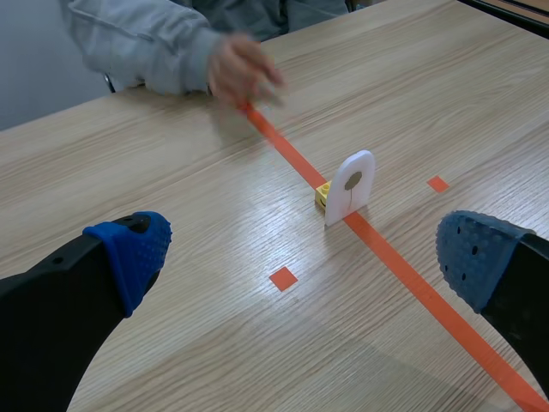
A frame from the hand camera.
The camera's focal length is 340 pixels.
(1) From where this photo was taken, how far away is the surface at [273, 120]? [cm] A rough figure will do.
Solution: 47
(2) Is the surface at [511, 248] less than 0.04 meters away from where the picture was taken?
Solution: no
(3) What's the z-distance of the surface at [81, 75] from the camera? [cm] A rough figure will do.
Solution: 104
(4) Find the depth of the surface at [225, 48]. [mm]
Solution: 427
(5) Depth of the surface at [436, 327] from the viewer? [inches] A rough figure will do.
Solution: 12
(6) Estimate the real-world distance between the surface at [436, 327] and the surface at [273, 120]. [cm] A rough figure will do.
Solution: 32
